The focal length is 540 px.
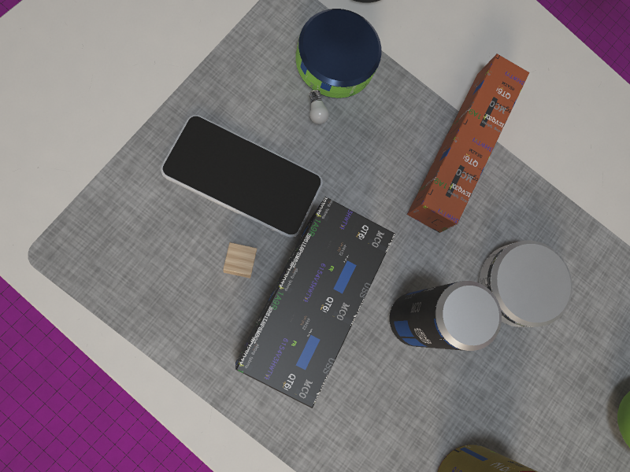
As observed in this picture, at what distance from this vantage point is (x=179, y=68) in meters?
0.551

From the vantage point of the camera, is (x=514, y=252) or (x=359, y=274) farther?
(x=514, y=252)

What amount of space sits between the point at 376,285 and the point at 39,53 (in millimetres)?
401

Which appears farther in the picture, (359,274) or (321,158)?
(321,158)

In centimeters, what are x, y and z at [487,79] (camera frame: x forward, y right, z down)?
(54.7, 17.3, -15.8)

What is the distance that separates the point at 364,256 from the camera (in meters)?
0.444

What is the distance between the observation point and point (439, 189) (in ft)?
1.701

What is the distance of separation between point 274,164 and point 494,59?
0.248 metres

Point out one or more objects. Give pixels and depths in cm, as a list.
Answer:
- block [239,259]: 50.0 cm
- box [315,302]: 43.2 cm
- phone [242,176]: 53.2 cm
- can [447,317]: 40.7 cm

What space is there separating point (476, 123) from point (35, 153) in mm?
426

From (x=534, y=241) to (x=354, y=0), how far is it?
0.317m

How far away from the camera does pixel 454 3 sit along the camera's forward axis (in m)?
0.611

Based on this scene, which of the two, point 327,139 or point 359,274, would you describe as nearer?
point 359,274

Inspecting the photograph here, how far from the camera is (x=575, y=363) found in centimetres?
55.8

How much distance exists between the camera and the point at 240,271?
1.634 ft

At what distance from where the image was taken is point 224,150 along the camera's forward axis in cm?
53.4

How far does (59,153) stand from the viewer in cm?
51.9

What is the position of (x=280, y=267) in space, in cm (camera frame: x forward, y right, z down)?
(53.0, -3.3, 3.1)
